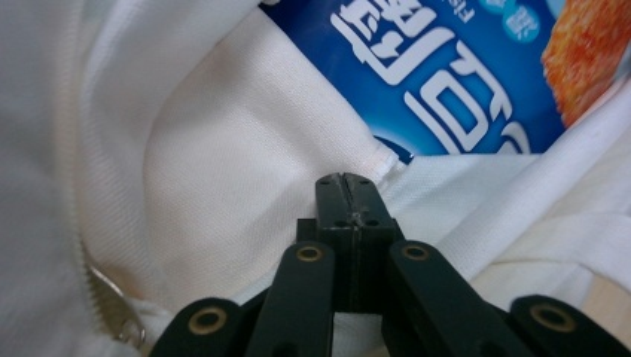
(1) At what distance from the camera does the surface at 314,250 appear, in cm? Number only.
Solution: 7.4
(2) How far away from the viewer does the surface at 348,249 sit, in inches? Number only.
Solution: 3.1
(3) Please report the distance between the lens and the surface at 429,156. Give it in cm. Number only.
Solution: 10.5
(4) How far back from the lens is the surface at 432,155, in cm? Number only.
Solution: 10.5
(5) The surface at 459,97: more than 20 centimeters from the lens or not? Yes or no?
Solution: no
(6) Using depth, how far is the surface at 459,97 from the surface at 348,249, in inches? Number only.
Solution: 3.3
